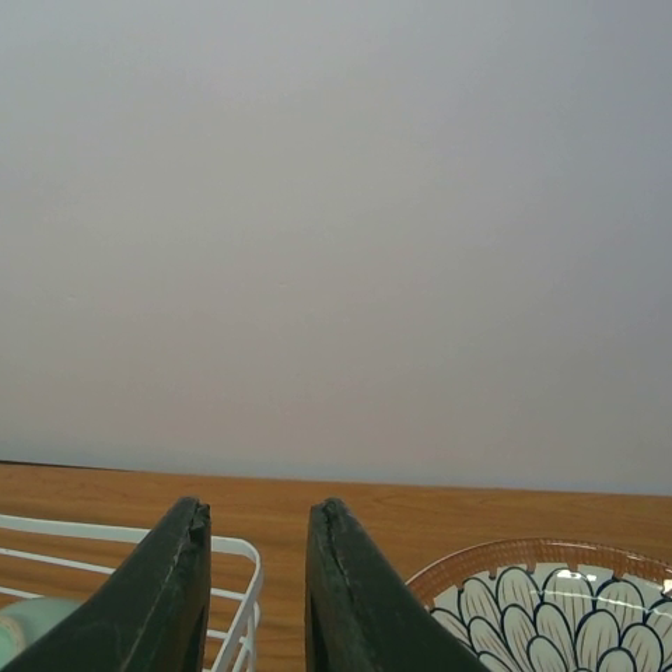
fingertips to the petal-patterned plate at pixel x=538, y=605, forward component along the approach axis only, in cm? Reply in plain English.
Looking down the gripper's axis, the fingertips are behind the petal-patterned plate at pixel x=538, y=605 by 12.7 centimeters.

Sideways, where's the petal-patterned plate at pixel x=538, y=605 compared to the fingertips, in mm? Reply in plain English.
The arm's lateral step to align the jaws with the petal-patterned plate at pixel x=538, y=605 is 152 millimeters to the right.

